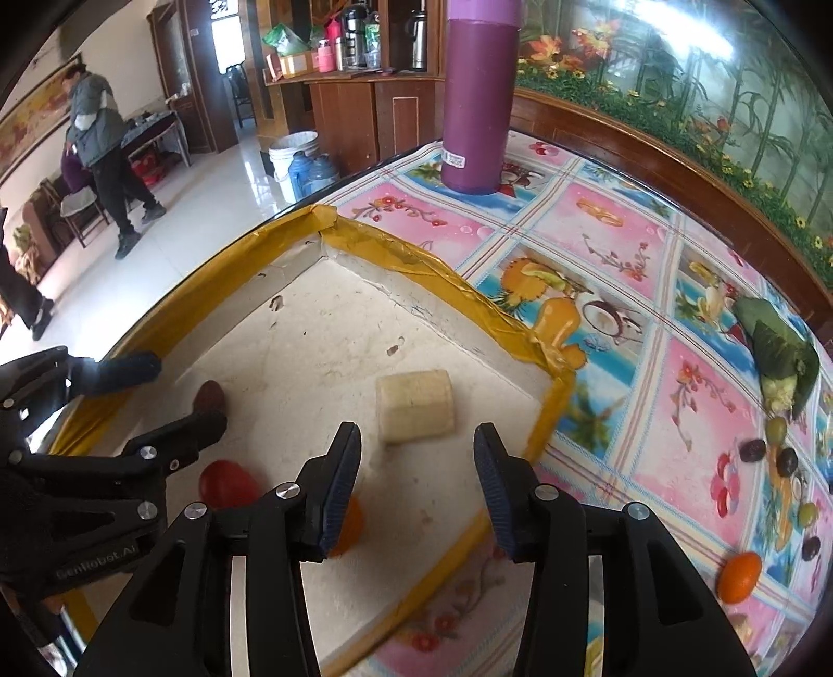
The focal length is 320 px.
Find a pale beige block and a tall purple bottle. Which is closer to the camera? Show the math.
Pale beige block: pixel (415, 405), depth ≈ 13.0 cm
Tall purple bottle: pixel (477, 94), depth ≈ 20.4 cm
Compare the depths: 13.0 < 20.4
Answer: pale beige block
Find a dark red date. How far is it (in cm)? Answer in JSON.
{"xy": [209, 396], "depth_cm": 14.8}
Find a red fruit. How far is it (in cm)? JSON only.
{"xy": [229, 483], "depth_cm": 11.4}
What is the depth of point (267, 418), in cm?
15.6
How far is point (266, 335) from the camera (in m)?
0.183
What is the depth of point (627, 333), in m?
0.189
